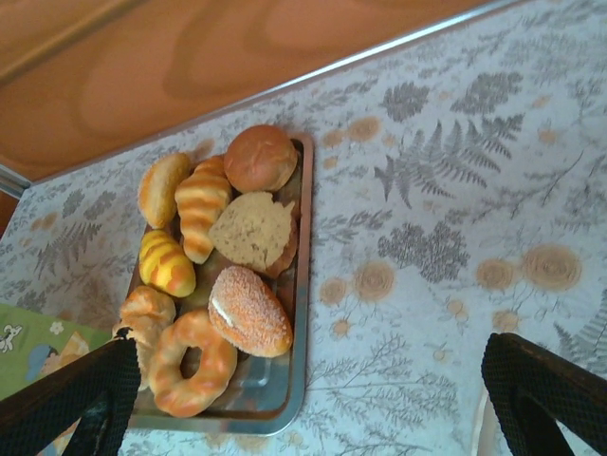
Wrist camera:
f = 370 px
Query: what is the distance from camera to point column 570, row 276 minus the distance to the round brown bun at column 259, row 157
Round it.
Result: about -6 inches
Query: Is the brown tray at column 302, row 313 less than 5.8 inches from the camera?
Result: no
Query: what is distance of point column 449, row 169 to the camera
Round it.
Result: about 15 inches
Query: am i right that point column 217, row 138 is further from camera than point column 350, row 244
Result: yes
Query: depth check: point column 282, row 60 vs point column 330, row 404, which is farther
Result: point column 282, row 60
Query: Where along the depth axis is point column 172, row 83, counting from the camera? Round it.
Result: about 24 inches
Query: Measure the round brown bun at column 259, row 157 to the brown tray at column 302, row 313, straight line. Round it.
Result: about 7 inches
